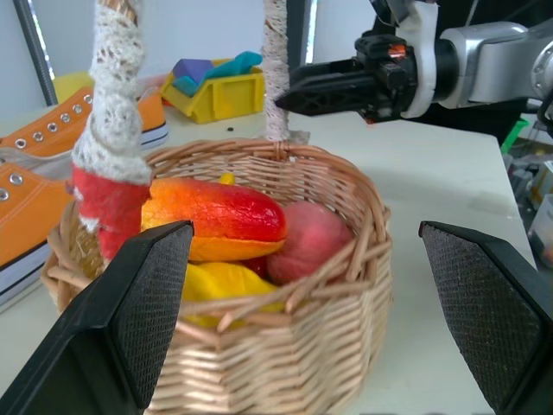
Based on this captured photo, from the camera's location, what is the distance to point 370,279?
0.15 m

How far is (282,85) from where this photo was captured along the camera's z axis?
0.830 ft

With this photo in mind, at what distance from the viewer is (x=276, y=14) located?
22.2 cm

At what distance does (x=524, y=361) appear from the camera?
0.06 m

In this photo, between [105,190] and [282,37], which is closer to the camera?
[105,190]

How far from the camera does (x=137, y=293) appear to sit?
6.6 centimetres

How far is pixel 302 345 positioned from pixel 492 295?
87 millimetres

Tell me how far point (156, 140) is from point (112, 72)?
1.470 feet

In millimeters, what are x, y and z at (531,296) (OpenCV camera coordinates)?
(46, 16, 60)

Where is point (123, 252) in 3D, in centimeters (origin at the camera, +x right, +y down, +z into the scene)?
(-3.4, 1.0, 7.5)

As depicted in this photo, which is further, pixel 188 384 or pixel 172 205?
pixel 172 205

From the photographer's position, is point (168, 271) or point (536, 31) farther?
point (536, 31)

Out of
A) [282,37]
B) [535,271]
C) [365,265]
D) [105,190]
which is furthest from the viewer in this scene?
[282,37]

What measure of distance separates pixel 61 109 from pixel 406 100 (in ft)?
1.23

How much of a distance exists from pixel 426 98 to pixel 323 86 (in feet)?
0.27

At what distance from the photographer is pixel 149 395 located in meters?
0.07

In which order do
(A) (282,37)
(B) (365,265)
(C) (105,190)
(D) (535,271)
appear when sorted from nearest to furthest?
(D) (535,271) < (C) (105,190) < (B) (365,265) < (A) (282,37)

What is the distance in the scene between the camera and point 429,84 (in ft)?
0.83

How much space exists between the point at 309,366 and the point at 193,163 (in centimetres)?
19.2

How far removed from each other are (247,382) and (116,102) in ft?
0.38

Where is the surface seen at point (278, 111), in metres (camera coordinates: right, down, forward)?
(0.001, -0.076, 0.268)

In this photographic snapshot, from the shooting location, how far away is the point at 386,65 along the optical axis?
0.24m

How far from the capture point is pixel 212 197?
0.21 meters
